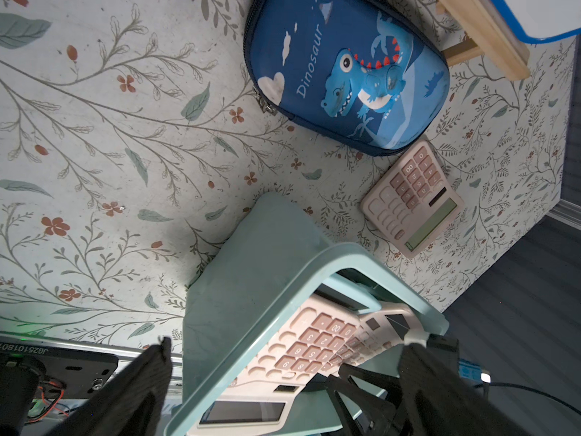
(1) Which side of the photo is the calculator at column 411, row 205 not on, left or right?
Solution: left
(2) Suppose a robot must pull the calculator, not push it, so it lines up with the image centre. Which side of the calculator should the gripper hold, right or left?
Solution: left
